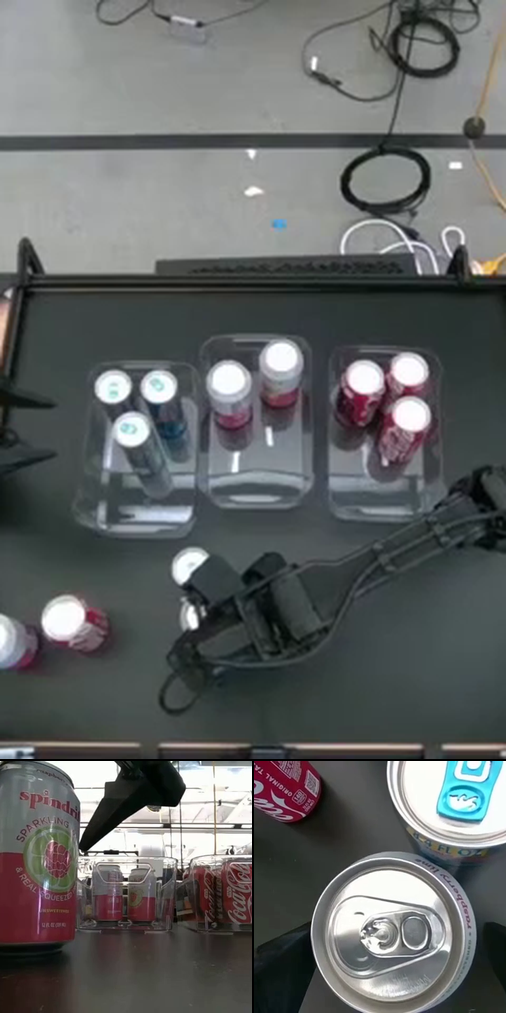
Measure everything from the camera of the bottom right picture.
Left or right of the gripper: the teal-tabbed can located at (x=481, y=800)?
right
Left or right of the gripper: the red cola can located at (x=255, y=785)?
left
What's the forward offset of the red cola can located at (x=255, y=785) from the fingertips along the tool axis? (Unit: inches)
3.4
